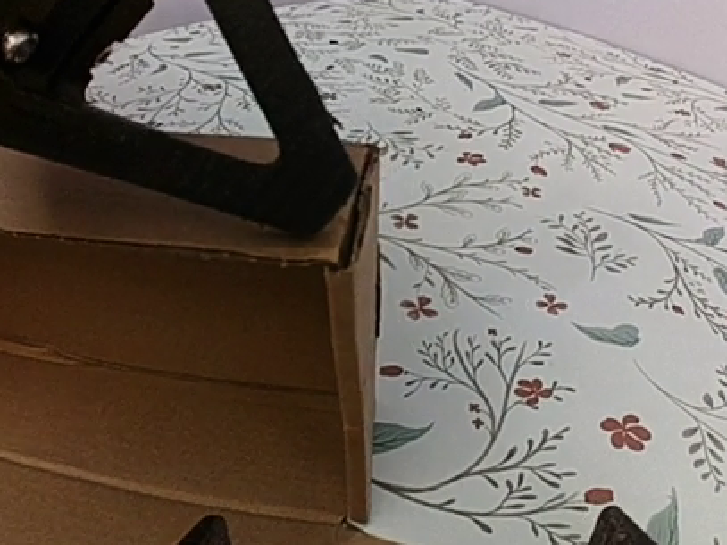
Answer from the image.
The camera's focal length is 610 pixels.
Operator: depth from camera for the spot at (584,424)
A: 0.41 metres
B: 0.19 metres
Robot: B
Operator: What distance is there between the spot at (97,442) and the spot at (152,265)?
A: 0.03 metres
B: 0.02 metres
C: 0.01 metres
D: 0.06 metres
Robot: D
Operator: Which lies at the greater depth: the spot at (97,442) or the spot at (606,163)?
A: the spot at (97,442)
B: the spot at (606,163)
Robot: B
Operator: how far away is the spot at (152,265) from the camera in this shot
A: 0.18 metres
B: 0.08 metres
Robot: A
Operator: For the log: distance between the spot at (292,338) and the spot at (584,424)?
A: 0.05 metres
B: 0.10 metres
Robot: B
